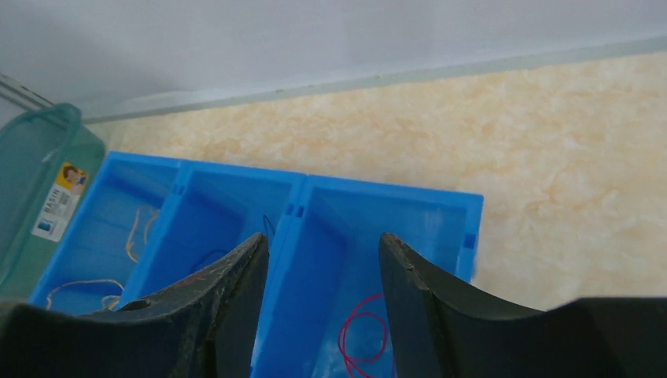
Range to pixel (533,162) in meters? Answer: 0.357
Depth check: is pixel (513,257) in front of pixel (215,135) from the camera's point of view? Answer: Yes.
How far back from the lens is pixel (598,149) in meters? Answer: 0.339
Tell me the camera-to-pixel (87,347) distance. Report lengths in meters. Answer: 0.043
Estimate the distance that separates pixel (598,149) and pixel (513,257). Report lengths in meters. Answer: 0.141
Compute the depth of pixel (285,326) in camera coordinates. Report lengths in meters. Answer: 0.292
